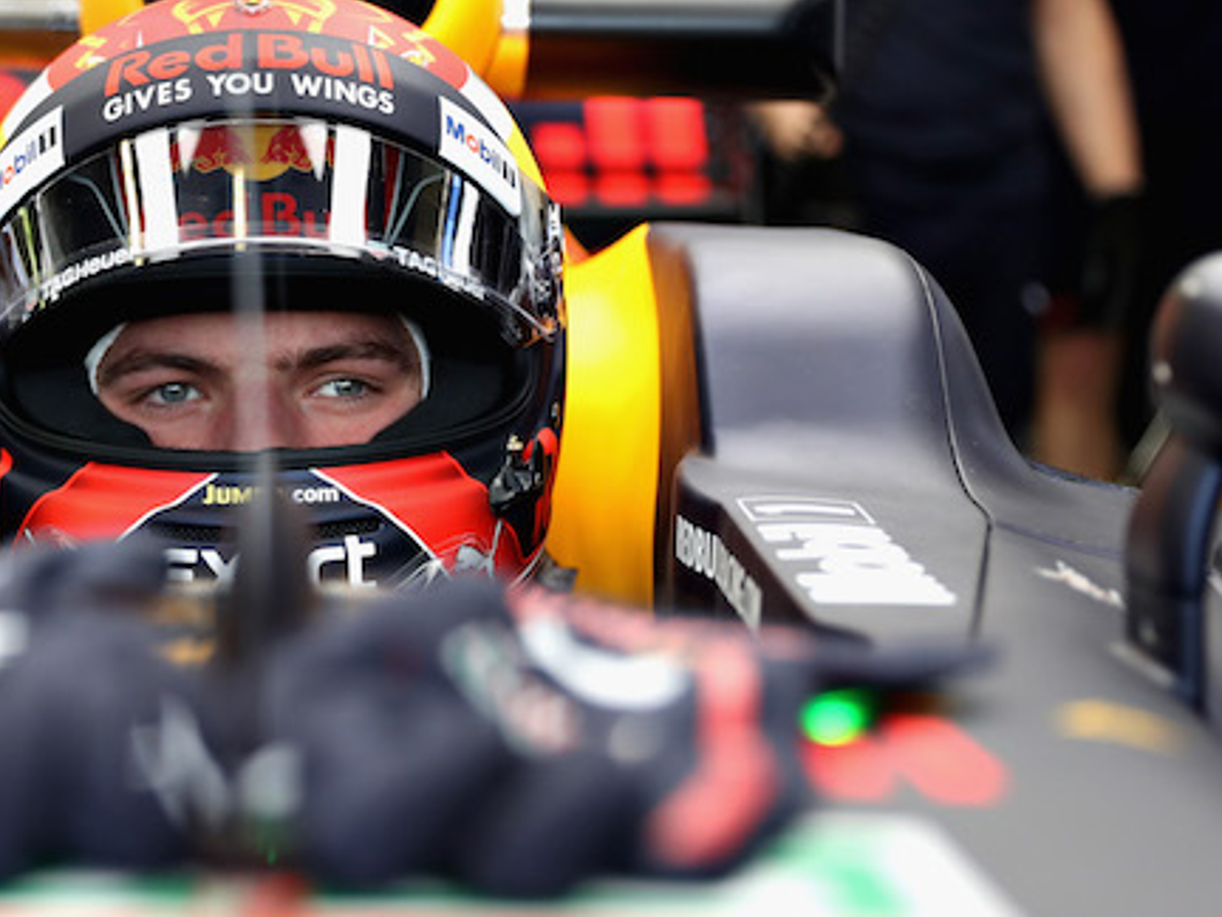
**Question:** Compute the depth of the red bull logo @ x=247, y=60 in camera coordinates. Answer in m. Digits only.
**Answer:** 1.2

**Question:** Tell me the distance from the camera to the racing helmet. Answer in m. Digits only.
**Answer:** 1.2

**Question:** What's farther from the viewpoint: pixel x=213, y=748 or pixel x=199, y=394?
**Answer:** pixel x=199, y=394

**Question:** Measure the sponsor decal @ x=247, y=72 to pixel x=213, y=748, straight line. Answer in m. Digits only.
**Answer:** 0.4

**Question:** In this image, which is closer: the helmet visor or pixel x=442, y=740?
**Answer:** pixel x=442, y=740

**Question:** Can you tell if the sponsor decal @ x=247, y=72 is more than 1.9m away from the camera? True or false?
**Answer:** false

**Question:** Work out how far pixel x=196, y=151 is from the camera's viewpoint. Answer in m. Digits only.
**Answer:** 1.2

